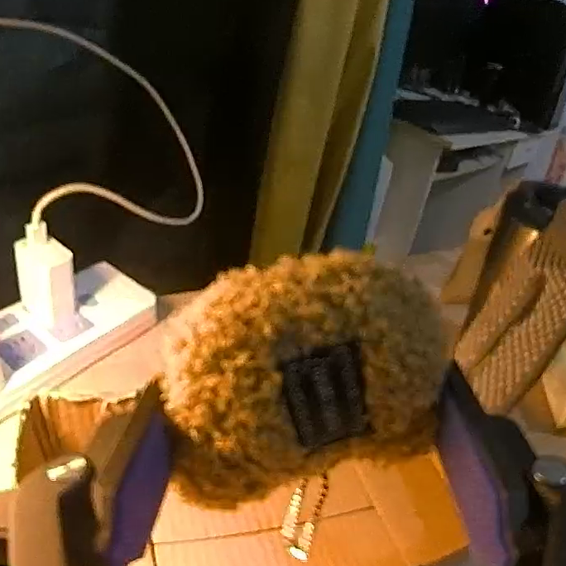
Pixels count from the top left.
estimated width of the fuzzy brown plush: 59 mm
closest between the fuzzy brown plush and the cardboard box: the fuzzy brown plush
